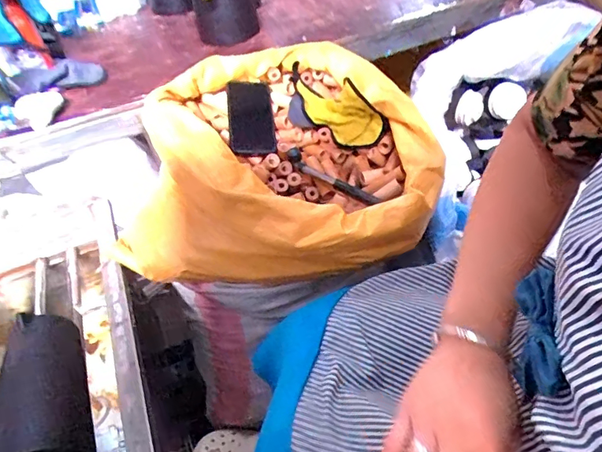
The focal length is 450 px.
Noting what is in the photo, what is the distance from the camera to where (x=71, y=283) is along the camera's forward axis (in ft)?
2.923

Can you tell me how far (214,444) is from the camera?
33.60 inches

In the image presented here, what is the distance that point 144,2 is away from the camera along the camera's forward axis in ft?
3.464

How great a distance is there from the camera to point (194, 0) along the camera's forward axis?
783 mm

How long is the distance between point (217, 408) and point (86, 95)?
2.125 ft

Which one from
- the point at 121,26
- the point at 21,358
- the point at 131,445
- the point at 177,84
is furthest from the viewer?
the point at 121,26

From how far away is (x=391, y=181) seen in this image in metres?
0.671

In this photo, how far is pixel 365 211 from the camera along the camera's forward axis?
59.3 cm

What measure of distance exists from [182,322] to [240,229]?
0.551 meters

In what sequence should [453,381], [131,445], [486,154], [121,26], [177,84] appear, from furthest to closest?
[121,26]
[486,154]
[177,84]
[131,445]
[453,381]

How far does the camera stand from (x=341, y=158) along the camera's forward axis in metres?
0.767

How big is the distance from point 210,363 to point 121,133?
46.9cm

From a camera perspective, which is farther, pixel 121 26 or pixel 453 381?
pixel 121 26

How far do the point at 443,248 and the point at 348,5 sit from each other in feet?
1.906

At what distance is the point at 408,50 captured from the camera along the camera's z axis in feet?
2.978

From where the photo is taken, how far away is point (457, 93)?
859 millimetres

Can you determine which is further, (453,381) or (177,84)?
(177,84)

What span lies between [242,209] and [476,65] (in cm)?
56.2

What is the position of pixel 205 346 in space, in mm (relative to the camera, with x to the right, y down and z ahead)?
(-182, 231, 853)

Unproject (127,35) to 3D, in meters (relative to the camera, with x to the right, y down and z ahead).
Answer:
(-0.393, -0.433, 1.012)

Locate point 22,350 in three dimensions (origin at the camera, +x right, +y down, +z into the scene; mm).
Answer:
(-391, 175, 625)

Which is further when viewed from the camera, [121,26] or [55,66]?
[121,26]

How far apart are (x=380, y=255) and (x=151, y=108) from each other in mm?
387
